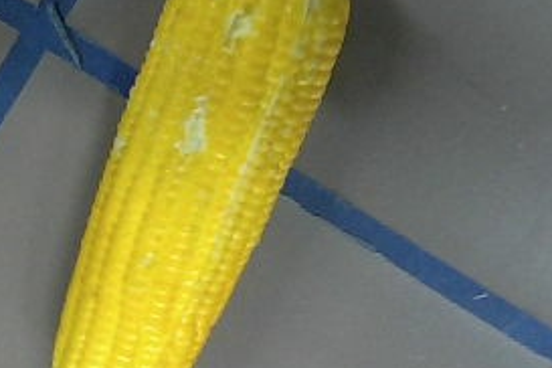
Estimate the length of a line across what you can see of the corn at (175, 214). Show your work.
True size ≈ 5.0 cm
Edge pixels: (100, 185), (253, 244)
Apparent size = sqrt((253 - 100)^2 + (244 - 185)^2) = 164 px
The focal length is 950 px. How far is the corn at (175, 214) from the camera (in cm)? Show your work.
Distance = focal length * true size / apparent size = 950 * 5.0 / 164 = 29.0 cm
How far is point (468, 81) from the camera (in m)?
0.29
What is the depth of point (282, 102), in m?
0.27
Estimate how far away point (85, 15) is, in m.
0.30
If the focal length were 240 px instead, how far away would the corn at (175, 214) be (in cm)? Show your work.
Distance = focal length * true size / apparent size = 240 * 5.0 / 164 = 7.3 cm
